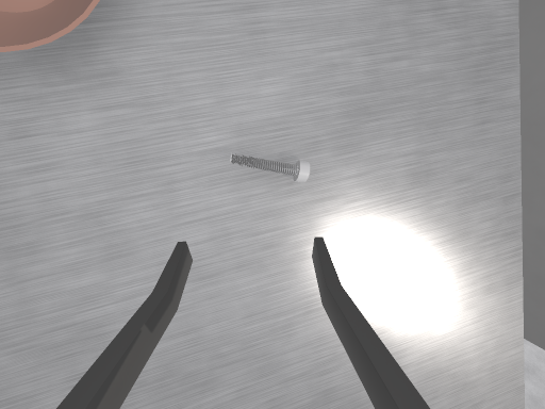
* **straight-line distance pixel [52, 292] to the bolt at [296, 170]:** 0.228 metres
* **pixel [491, 385]–pixel [266, 16] distance:** 0.507 metres
* **viewer distance to pixel [198, 99]:** 0.187 metres
* **the bolt at [296, 170] z distance from camera:** 0.197 metres
* **sensor-to-pixel [51, 362] distance:** 0.194 metres
* **deeper of pixel [491, 385] and pixel [52, 292]:** pixel [491, 385]
* **camera depth of pixel [480, 14]:** 0.224 metres
* **viewer distance to pixel [266, 16]:** 0.188 metres
